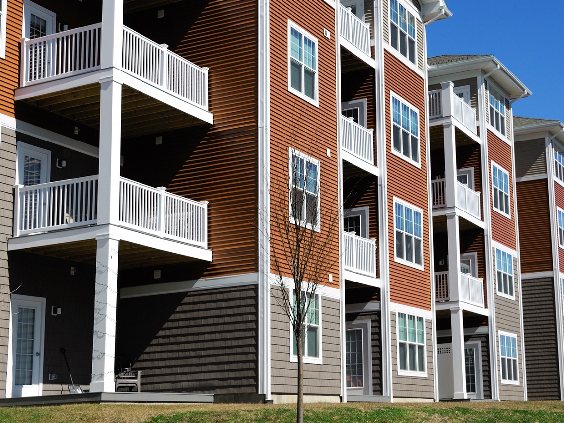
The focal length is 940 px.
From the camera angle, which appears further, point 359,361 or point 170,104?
point 359,361

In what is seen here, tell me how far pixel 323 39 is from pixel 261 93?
4467mm

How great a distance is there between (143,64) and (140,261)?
15.4ft

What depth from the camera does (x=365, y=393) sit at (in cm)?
2757

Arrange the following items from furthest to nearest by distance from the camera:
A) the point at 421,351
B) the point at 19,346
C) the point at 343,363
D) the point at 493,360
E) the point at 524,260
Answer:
the point at 524,260 → the point at 493,360 → the point at 421,351 → the point at 343,363 → the point at 19,346

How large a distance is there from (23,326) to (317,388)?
7.40 metres

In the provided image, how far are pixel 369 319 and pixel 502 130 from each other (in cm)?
1562

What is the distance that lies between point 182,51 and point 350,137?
590cm

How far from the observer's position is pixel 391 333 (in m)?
27.8

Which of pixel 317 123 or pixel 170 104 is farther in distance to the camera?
pixel 317 123

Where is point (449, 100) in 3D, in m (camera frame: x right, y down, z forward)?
(6.08, -4.05, 34.05)

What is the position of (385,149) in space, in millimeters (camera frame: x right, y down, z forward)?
(3146, -1903, 28622)

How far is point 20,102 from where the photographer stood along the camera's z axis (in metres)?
21.0

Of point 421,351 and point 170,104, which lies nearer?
point 170,104

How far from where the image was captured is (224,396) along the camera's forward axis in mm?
21297

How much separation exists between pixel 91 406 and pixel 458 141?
75.4 ft

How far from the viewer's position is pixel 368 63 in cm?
2877

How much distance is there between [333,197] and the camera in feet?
83.6

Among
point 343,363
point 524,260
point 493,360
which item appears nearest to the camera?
point 343,363

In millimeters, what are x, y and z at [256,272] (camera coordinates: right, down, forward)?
(-581, 1409, 21666)

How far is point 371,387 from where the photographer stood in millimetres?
27537

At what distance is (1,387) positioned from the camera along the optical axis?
64.1ft

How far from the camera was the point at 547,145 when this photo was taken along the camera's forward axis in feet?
143
